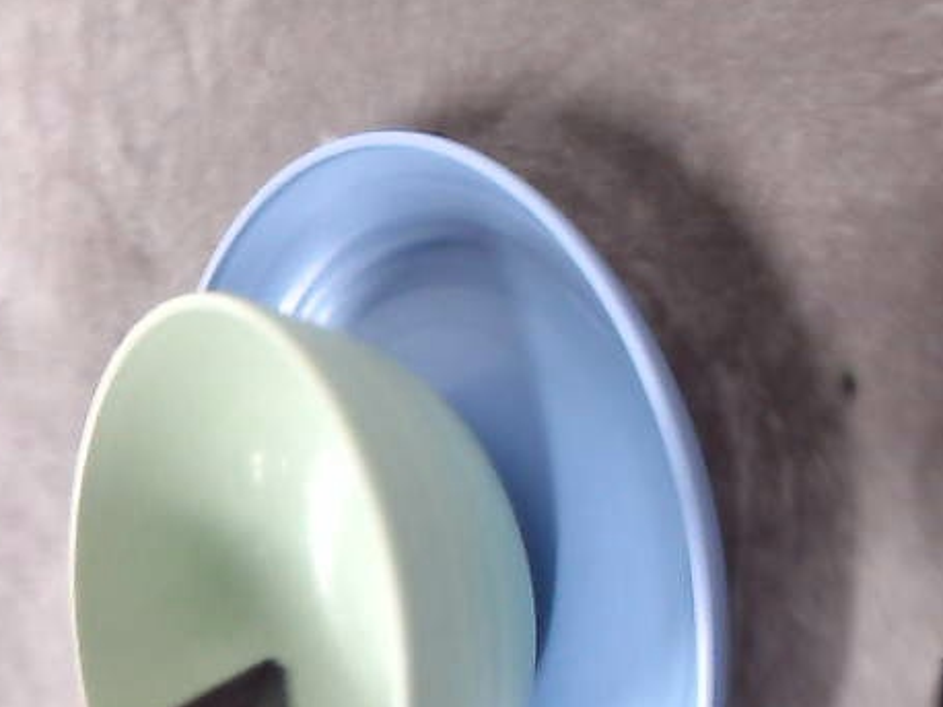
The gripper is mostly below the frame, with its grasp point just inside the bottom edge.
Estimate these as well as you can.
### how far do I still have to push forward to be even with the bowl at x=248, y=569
12.2 centimeters

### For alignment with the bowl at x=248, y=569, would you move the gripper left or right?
Left

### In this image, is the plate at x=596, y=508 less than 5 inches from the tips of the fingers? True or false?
True

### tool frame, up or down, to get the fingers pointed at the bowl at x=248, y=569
Down

